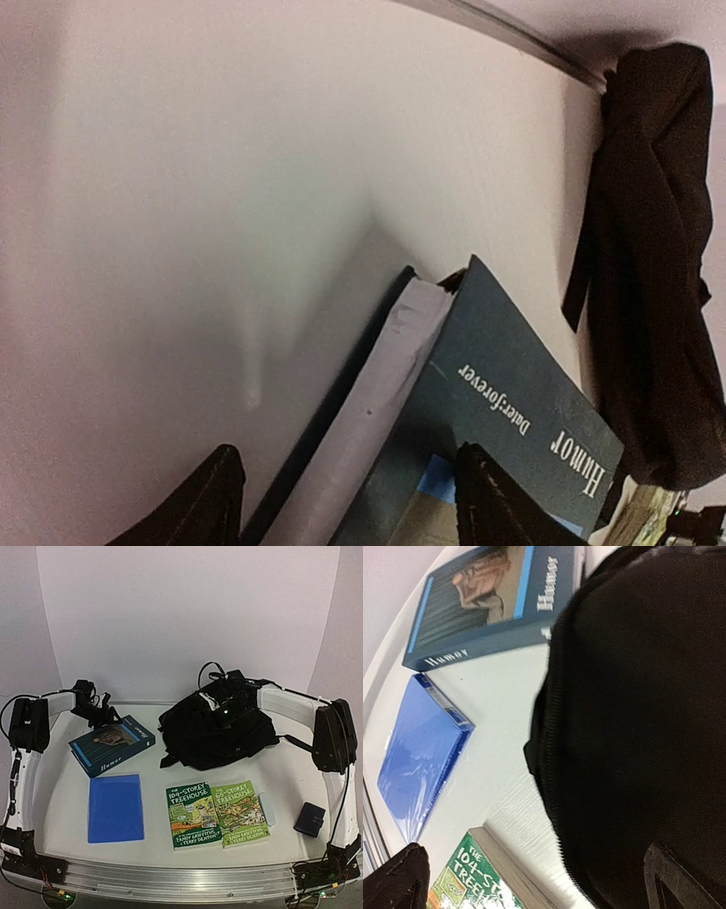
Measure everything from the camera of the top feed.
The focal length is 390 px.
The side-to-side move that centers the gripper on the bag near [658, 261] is 18cm to the right.
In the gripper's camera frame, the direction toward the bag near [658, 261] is up.
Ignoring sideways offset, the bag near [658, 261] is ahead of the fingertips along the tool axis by 10cm.
